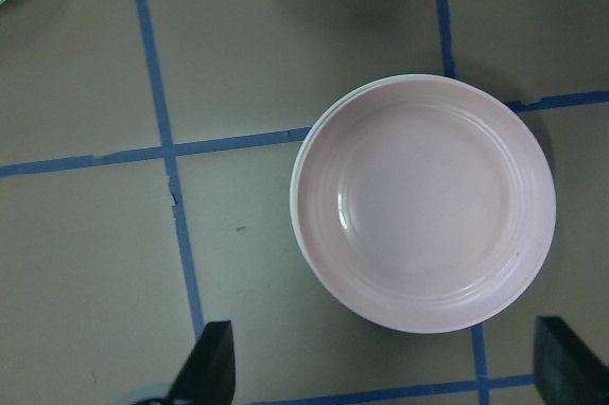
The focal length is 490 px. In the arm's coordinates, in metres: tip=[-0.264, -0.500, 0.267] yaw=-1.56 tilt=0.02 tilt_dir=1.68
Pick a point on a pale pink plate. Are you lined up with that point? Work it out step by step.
Pale pink plate: at (422, 205)
Going straight down, the gripper lands at: (362, 186)
Offset right in the picture ≈ 0.053 m
Offset up in the picture ≈ -0.019 m
Picture right, in the arm's axes = (cos(yaw), sin(yaw)) = (cos(-1.56), sin(-1.56)) = (0.011, -1.000)
Picture up, in the arm's axes = (-sin(yaw), cos(yaw)) = (1.000, 0.011)
Move = offset right * picture right + offset up * picture up = 0.053 * (0.011, -1.000) + (-0.019) * (1.000, 0.011) = (-0.018, -0.053) m
New position = tip + move = (-0.264, -0.500) + (-0.018, -0.053) = (-0.282, -0.553) m
Distance to move = sqrt((-0.018)^2 + (-0.053)^2) = 0.056 m
Lined up (within 0.02 m)? 0.056 >= 0.02, so no
